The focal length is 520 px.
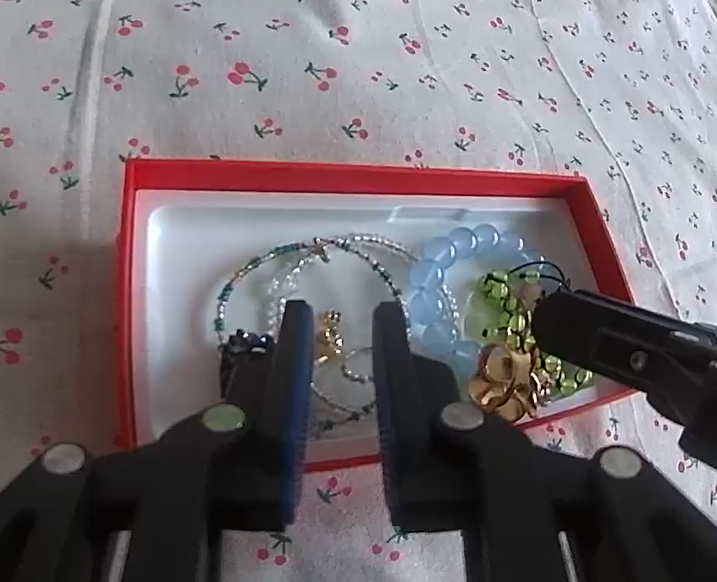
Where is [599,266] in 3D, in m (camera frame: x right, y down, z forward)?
(0.097, -0.006, 0.194)

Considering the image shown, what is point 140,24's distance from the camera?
208mm

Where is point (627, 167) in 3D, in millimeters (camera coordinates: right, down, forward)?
(174, -72, 297)

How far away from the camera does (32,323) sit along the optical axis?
0.155 meters

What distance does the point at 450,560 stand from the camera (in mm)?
177

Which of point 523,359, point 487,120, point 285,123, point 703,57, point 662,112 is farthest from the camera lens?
point 703,57

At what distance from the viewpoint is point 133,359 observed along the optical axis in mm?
130

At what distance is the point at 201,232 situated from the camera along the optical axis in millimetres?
156

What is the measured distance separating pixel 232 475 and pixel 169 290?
0.085m

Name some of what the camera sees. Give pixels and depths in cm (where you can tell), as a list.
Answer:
- red box [279,175]: 15.9 cm
- small gold charm [328,333]

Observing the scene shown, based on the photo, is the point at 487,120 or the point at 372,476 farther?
the point at 487,120

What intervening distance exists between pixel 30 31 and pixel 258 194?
150 millimetres

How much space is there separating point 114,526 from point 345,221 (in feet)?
0.411

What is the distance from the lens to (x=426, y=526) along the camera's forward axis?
0.075m

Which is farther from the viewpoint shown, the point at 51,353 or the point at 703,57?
the point at 703,57

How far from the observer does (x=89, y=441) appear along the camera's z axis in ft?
0.493

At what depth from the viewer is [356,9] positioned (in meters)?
0.260

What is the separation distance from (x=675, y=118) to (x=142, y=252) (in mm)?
396
